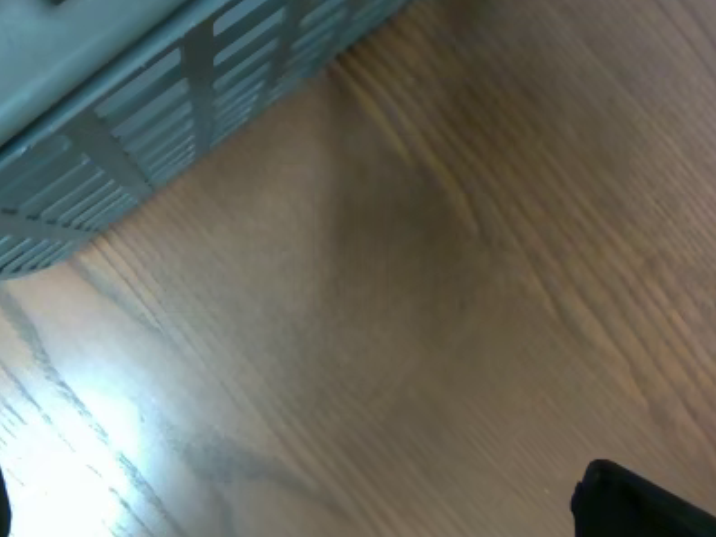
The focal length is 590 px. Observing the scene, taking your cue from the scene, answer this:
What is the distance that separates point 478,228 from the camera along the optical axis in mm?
382

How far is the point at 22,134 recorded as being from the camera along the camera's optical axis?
0.388ft

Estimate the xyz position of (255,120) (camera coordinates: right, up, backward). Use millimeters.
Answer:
(-63, 90, -356)

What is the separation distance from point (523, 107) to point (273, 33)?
246mm

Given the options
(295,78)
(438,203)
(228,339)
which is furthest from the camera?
(438,203)

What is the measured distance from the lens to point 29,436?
0.318 metres

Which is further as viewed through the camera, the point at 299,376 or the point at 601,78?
the point at 601,78

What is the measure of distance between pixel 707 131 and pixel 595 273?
12.5 centimetres

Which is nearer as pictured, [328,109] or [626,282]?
[328,109]

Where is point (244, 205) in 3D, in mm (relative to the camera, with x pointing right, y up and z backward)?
(-69, 38, -352)

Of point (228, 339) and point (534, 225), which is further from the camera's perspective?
point (534, 225)

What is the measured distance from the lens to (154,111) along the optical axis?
6.81 inches

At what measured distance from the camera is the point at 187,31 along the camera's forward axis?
0.127m

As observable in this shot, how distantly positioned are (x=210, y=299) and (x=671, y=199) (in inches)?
12.05

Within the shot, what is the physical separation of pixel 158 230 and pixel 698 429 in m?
0.369

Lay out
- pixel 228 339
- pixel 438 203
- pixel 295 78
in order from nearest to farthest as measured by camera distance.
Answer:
1. pixel 295 78
2. pixel 228 339
3. pixel 438 203

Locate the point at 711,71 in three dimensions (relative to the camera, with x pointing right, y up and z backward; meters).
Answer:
(0.232, 0.131, -0.423)

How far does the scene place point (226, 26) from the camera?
0.148 metres

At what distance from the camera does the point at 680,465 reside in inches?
15.83

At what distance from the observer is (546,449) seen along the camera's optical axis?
38.4 centimetres

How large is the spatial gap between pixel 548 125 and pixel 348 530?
285mm

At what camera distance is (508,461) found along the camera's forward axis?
378mm

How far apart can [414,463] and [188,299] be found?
0.172m
